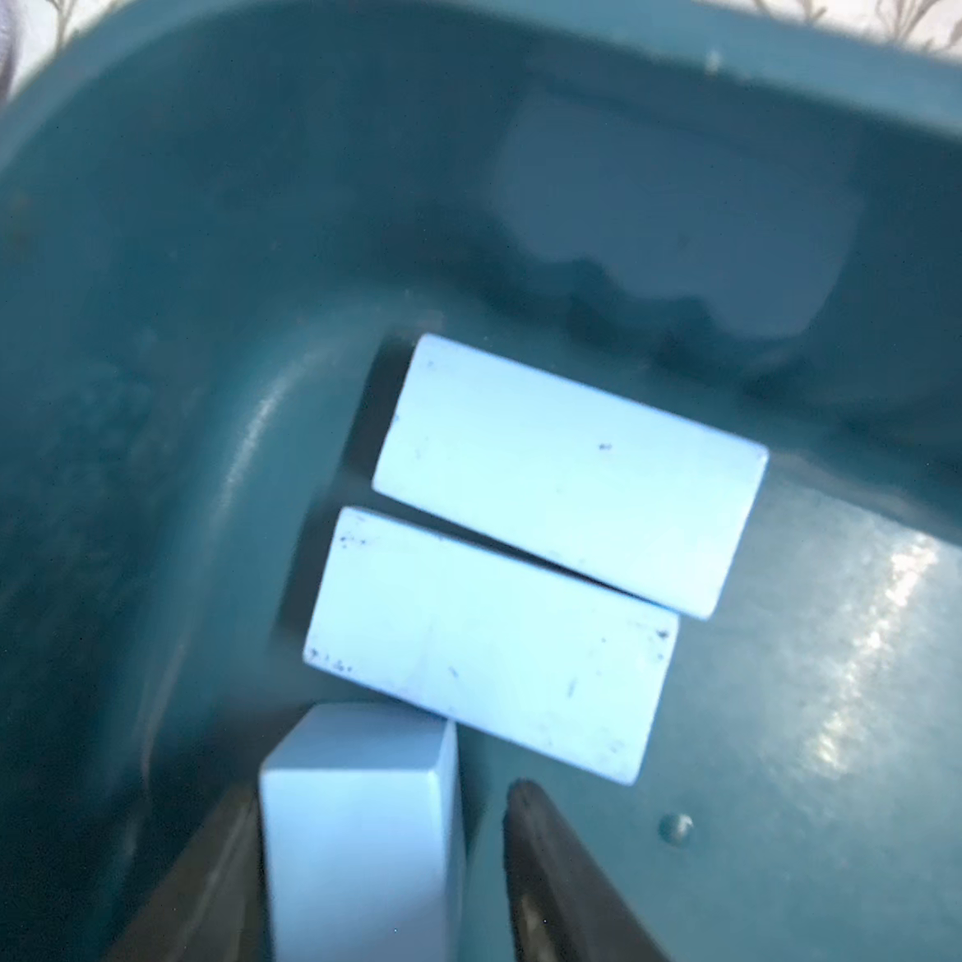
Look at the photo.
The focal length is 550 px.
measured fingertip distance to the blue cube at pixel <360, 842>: 19 millimetres
